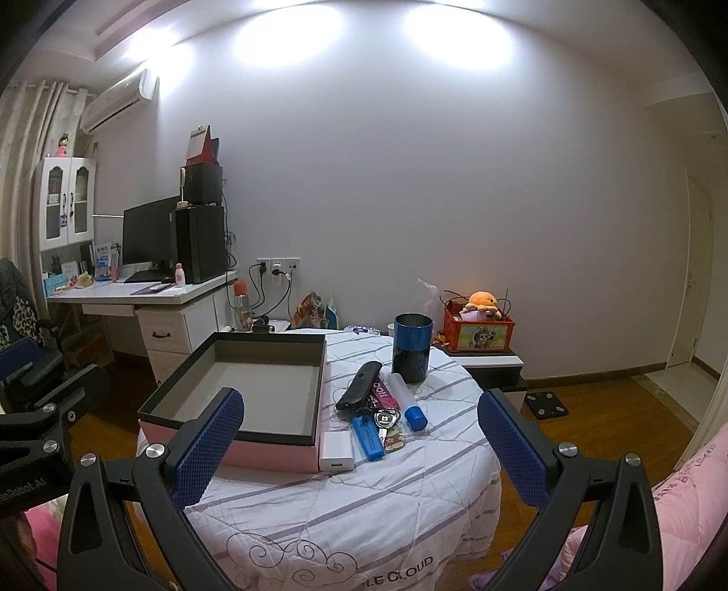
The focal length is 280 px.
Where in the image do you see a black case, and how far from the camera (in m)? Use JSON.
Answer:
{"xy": [360, 384], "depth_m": 0.437}

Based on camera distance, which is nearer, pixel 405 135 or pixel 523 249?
pixel 405 135

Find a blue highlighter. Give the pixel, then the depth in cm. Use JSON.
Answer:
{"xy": [367, 437], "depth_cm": 32.7}

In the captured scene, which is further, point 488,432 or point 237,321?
point 237,321

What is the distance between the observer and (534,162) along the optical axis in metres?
1.173

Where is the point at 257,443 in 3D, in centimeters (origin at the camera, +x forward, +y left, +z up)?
(26.5, 10.9, -14.3)

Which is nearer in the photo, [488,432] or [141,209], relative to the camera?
[488,432]

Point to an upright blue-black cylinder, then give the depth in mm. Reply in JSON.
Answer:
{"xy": [412, 346], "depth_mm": 449}

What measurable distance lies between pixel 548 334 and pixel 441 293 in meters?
0.783

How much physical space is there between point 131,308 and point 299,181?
1026mm

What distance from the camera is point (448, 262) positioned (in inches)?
54.05

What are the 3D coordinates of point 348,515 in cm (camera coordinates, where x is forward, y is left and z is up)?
(21.9, 1.0, -19.8)

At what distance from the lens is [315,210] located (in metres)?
1.339

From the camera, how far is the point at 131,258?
128.0cm

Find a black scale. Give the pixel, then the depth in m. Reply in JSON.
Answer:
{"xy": [544, 405], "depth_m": 1.388}

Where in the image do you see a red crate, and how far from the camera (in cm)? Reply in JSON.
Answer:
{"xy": [480, 332], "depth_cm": 125.0}

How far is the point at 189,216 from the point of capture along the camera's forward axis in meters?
1.050

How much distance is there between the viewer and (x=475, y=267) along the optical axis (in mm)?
1371

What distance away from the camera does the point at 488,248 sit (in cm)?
133.7

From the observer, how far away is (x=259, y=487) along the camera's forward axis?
24.8cm

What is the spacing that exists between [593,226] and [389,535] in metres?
1.927

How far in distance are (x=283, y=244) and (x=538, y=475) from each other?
1471 millimetres

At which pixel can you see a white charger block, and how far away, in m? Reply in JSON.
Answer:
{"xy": [337, 450], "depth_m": 0.295}
